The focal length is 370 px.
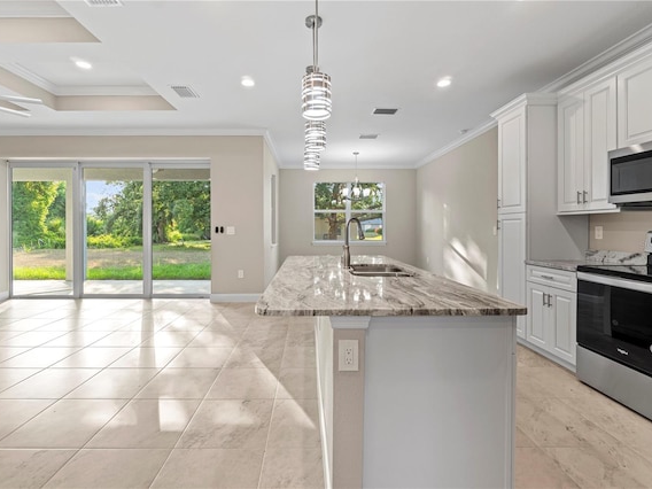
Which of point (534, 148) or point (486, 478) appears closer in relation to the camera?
point (486, 478)

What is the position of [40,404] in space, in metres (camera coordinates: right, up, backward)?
(-1.92, -1.08, -2.39)

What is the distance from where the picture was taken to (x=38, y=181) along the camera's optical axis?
6.01m

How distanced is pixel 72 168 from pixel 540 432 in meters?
7.09

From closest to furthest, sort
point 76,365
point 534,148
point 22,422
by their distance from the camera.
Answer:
point 22,422, point 76,365, point 534,148

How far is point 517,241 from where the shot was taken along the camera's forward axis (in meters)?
3.76

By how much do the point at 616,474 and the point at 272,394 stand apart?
76.0 inches

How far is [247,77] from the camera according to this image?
382 cm

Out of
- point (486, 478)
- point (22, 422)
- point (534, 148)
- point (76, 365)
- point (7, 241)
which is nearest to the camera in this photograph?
point (486, 478)

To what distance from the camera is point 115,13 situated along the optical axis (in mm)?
2662

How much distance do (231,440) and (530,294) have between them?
295cm

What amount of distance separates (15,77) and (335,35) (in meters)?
3.99

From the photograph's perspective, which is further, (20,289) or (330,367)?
(20,289)

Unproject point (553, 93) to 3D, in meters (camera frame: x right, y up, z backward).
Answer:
(2.19, 1.45, -3.61)

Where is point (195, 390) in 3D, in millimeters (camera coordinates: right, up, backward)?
(-944, -1059, -2615)

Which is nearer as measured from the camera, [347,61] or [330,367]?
[330,367]

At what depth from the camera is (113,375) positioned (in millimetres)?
2871

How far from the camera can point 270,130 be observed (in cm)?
582

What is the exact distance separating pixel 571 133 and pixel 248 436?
369 centimetres

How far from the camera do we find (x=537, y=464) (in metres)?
1.86

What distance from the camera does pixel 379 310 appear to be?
4.34 feet

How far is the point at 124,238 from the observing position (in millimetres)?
6048

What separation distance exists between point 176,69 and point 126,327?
2962 mm
